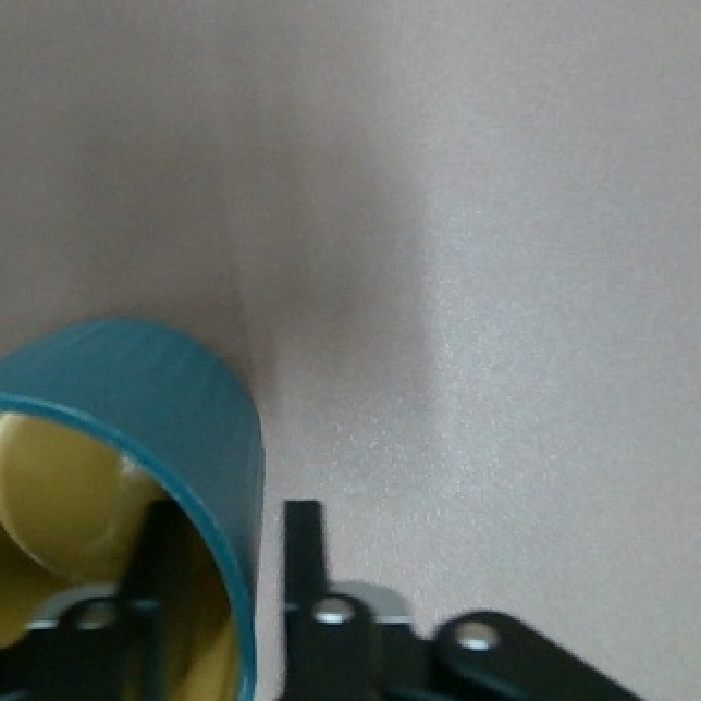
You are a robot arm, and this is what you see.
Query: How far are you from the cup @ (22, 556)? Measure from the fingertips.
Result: ~3.1 inches.
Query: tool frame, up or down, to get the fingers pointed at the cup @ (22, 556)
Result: Down.
